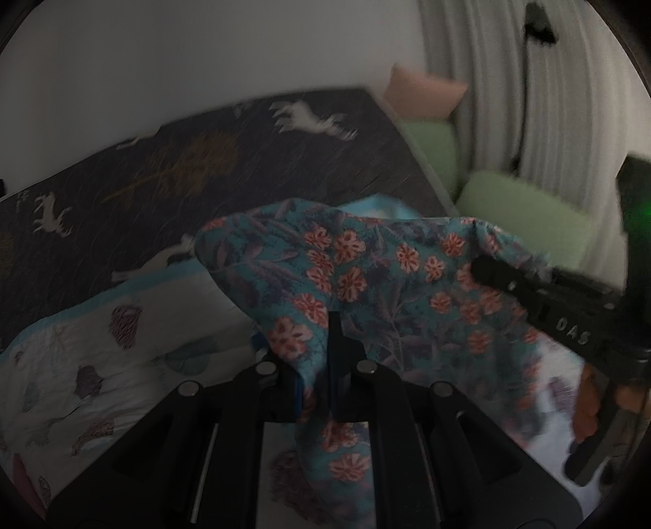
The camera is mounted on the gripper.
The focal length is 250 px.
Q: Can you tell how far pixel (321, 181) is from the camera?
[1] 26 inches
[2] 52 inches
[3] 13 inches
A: [1] 26 inches
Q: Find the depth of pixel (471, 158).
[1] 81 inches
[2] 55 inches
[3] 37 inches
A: [3] 37 inches
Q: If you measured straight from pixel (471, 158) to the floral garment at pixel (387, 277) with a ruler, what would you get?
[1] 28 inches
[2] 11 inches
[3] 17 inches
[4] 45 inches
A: [4] 45 inches
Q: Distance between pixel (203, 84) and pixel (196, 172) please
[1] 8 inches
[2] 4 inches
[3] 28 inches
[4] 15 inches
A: [4] 15 inches
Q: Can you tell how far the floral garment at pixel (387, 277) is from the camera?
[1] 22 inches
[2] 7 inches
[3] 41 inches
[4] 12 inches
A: [2] 7 inches
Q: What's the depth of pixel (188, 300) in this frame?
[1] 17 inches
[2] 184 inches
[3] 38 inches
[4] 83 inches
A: [1] 17 inches
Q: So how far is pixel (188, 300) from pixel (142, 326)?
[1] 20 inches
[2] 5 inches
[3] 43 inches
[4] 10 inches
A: [2] 5 inches
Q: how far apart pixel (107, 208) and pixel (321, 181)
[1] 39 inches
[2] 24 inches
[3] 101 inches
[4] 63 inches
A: [2] 24 inches
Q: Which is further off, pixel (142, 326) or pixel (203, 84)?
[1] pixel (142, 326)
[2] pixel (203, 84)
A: [2] pixel (203, 84)
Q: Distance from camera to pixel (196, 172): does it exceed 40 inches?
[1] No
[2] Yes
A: [1] No
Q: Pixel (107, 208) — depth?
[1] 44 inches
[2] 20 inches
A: [2] 20 inches
